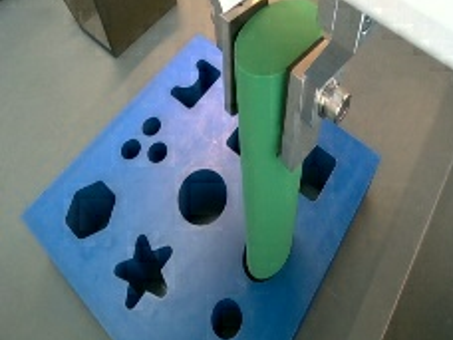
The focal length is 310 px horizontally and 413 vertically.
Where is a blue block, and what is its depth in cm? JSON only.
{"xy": [207, 339], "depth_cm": 22.1}
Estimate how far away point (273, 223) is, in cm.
18.9
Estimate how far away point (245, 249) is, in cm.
25.2
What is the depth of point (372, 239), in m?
0.30
